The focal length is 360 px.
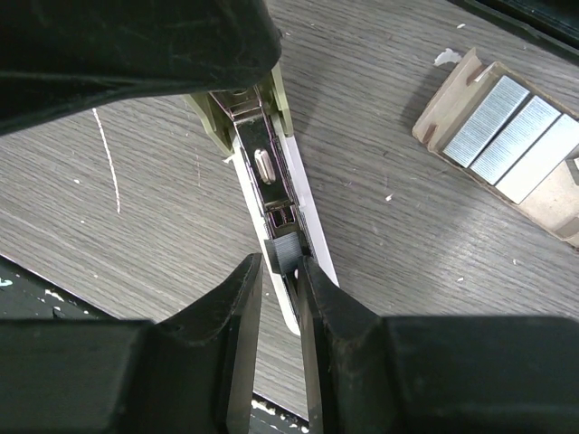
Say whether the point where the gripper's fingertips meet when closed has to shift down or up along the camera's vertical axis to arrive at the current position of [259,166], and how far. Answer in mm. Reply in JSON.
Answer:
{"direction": "up", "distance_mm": 38}

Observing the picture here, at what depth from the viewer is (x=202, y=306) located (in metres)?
0.091

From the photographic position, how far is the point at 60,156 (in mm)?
199

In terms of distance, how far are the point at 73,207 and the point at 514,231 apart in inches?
8.94

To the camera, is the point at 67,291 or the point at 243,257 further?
the point at 67,291

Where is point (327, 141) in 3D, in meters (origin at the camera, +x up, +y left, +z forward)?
(0.037, -0.020, 0.164)

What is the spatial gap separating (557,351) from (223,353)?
50mm

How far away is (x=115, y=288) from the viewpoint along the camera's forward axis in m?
0.206

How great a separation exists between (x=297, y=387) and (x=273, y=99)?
0.148 metres

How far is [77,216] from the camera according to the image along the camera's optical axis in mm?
203

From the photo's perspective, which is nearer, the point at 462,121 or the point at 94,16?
the point at 94,16

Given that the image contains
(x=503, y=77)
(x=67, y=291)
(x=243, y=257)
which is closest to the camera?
(x=503, y=77)

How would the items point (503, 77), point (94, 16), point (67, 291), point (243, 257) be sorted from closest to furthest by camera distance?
1. point (94, 16)
2. point (503, 77)
3. point (243, 257)
4. point (67, 291)

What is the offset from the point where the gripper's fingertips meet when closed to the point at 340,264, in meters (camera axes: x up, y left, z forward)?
(-0.003, -0.029, 0.024)

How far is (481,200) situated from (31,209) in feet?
0.800

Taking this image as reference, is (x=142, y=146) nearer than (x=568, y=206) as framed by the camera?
No

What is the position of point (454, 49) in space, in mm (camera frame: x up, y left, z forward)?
(71, -71, 146)

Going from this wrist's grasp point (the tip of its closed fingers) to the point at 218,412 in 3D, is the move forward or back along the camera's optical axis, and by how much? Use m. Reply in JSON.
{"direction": "back", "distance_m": 0.080}

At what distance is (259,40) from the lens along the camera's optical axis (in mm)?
60

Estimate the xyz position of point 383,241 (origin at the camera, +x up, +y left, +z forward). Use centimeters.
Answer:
(-1.0, -4.6, 16.6)

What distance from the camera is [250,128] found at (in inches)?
4.92

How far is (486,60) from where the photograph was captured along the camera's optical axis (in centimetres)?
14.5

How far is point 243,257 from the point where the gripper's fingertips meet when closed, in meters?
0.039

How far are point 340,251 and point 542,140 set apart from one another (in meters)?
0.094

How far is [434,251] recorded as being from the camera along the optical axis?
0.531 ft

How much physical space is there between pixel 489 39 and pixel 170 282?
0.623 ft

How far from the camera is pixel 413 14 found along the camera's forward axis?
0.483ft
